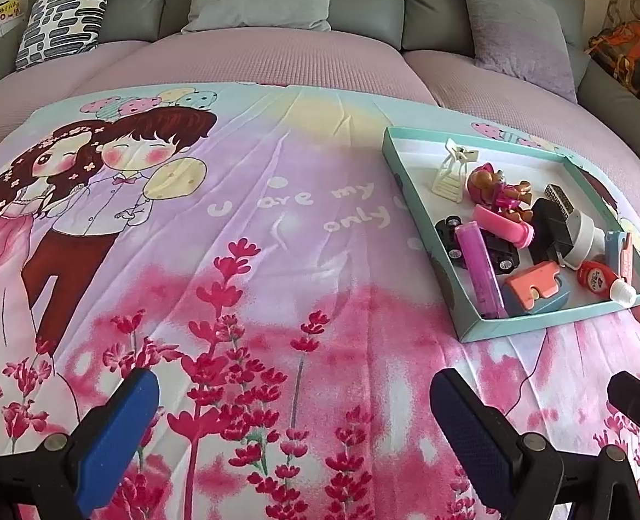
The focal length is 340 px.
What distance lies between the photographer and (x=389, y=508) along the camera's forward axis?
13.4cm

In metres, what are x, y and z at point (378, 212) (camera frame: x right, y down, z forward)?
(0.051, -0.041, 0.288)

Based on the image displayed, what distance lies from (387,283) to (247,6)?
2.838 ft

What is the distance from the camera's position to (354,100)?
0.435 metres

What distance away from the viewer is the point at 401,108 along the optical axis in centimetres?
43.8

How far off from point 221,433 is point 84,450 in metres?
0.109

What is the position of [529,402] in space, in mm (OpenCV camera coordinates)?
(143, 92, 180)

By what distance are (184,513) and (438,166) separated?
372 mm

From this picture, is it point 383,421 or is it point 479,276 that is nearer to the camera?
point 383,421

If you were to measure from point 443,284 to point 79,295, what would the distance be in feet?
0.865

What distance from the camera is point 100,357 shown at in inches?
6.72

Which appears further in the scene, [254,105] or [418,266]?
[254,105]

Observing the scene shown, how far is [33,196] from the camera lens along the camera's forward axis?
0.259m

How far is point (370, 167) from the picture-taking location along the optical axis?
329mm

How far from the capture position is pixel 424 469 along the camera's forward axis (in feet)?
0.490

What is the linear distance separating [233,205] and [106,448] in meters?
0.232

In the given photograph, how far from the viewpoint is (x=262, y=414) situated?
0.164 metres

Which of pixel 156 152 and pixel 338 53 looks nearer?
pixel 156 152

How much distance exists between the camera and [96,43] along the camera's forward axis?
29.27 inches

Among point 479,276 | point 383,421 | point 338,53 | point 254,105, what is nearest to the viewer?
point 383,421

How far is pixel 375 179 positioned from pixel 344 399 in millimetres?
215

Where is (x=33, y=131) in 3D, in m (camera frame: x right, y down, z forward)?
(-0.427, -0.207, 0.344)

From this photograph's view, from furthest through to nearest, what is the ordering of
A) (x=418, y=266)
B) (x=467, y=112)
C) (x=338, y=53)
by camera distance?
(x=338, y=53)
(x=467, y=112)
(x=418, y=266)
